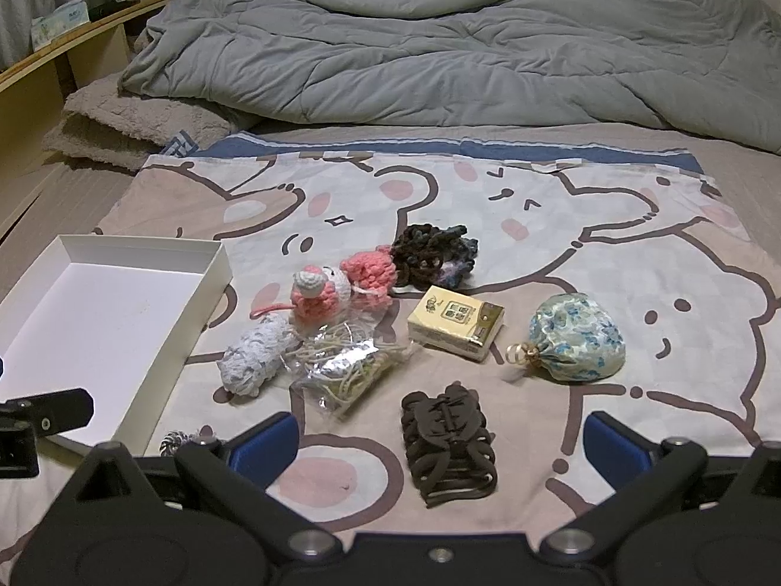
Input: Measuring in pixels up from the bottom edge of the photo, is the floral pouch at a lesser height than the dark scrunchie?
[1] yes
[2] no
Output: 1
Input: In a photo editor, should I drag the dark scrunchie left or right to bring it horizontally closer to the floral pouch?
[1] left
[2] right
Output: 2
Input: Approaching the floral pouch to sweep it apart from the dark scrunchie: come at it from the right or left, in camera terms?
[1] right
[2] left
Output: 2
